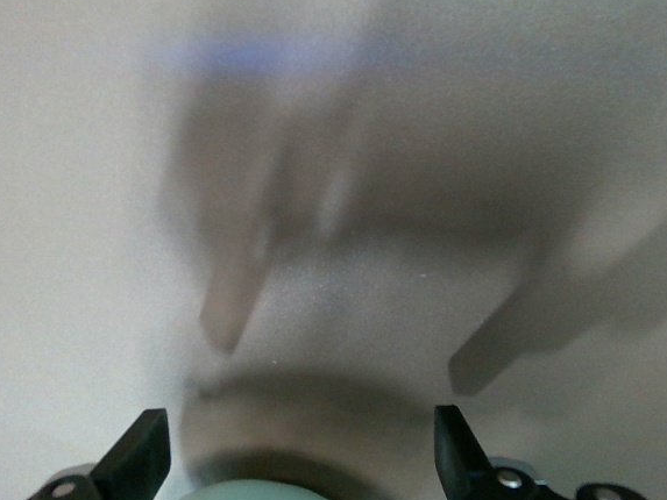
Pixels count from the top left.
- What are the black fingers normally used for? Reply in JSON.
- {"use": "gripping and holding objects"}
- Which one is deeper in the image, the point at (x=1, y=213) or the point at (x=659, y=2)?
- The point at (x=1, y=213).
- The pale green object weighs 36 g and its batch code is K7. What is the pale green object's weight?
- 36 g
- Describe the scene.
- Two black gripper fingers reach in from the bottom corners over a plain, pale greyish surface. Part of a rounded, pale green object shows at the bottom edge between them. Soft dark shadows fall across the surface, and there is a faint blue streak of light near the top.
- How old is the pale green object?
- Can't tell from the photo.
